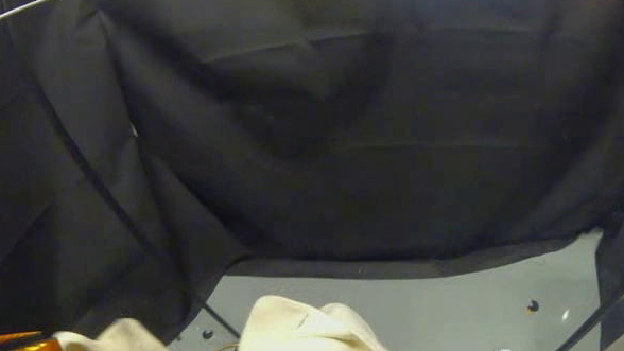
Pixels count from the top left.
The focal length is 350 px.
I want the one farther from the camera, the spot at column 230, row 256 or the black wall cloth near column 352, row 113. The spot at column 230, row 256.
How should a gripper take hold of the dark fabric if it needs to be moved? Pinch a loose fold gently and lift it slowly so the fabric doesn't snag or tear.
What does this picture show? A large black cloth hangs over a grey surface with small dark holes or spots, with cream-coloured soft-looking shapes and a bit of orange at the bottom edge.
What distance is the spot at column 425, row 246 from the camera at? The camera is 1.166 m from the spot at column 425, row 246.
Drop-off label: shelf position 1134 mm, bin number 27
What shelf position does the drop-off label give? 1134 mm
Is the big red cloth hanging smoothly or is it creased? The cloth is black, and it's creased.
